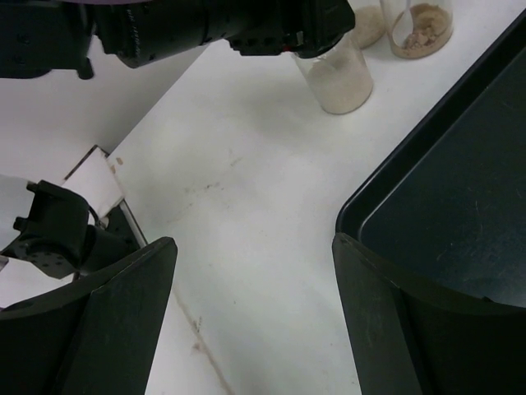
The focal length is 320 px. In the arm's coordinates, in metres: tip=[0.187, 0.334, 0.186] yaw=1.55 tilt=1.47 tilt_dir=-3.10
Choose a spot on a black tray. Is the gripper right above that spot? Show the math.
Black tray: at (440, 210)
Spot straight below the gripper: (355, 317)
Gap right in the image ≈ 0.087 m
Gap up in the image ≈ 0.076 m
Image right, in the arm's axes = (cos(yaw), sin(yaw)) = (cos(1.55), sin(1.55)) = (0.021, 1.000)
Image up, in the arm's axes = (-sin(yaw), cos(yaw)) = (-1.000, 0.021)
Move = gap right * image right + gap up * image up = 0.087 * (0.021, 1.000) + 0.076 * (-1.000, 0.021) = (-0.074, 0.089) m
New position = tip + move = (0.187, 0.334) + (-0.074, 0.089) = (0.113, 0.423) m
Length of the move = sqrt((-0.074)^2 + 0.089^2) = 0.116 m
Lined up (within 0.02 m)? 0.116 >= 0.02, so no
